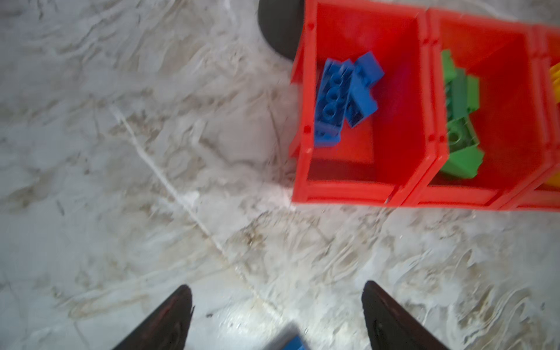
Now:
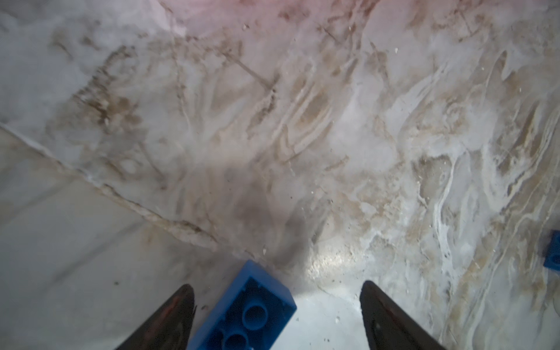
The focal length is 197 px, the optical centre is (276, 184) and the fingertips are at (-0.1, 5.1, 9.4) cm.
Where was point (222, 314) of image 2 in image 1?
out of view
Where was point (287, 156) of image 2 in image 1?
[329, 281]
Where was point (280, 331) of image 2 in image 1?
out of view
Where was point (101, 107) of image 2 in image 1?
[250, 236]
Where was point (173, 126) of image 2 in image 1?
[278, 252]
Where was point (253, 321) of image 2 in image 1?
out of view
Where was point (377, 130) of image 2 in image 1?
[382, 279]
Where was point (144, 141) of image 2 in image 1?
[264, 257]
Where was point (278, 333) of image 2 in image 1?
out of view
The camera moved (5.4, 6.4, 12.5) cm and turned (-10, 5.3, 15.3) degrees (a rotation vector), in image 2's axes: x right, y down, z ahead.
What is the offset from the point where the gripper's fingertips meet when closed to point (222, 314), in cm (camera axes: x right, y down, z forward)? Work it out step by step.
Match in image 1: out of view, so can't triangulate
Depth by eye ≈ 9.7 cm
Right of the camera ≈ -2.6 cm
Down from the camera ≈ 6.0 cm
Offset = (right, down, depth) − fingertips = (-2.6, 6.0, 9.7) − (-0.1, 5.1, 9.4) = (-2.5, 0.9, 0.3) cm
If I closed now, would that point be between the fingertips? maybe
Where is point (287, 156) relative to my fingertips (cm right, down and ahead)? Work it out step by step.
Match in image 1: (329, 281)
Lens distortion: small, but non-square pixels can throw off triangulation
Depth by eye ≈ 12.3 cm
Right of the camera = (x − centre x) × depth ÷ focal length = (287 − 276) × 12.3 ÷ 197 = 0.7 cm
Down from the camera = (y − centre y) × depth ÷ focal length = (156 − 184) × 12.3 ÷ 197 = -1.7 cm
Offset = (right, down, depth) − fingertips = (0.7, -1.7, 12.3) − (-0.1, 5.1, 9.4) = (0.8, -6.8, 2.9) cm
If I closed now, would that point be between the fingertips? no
